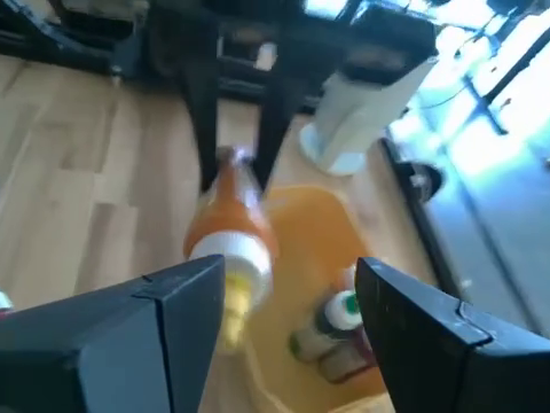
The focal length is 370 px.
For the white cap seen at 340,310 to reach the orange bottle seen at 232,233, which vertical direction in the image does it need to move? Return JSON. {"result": "up"}
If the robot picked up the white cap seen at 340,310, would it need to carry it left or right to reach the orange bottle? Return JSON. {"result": "left"}
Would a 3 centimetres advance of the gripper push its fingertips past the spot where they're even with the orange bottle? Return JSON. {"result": true}
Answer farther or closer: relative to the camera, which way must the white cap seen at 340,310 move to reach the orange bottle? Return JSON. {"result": "closer"}
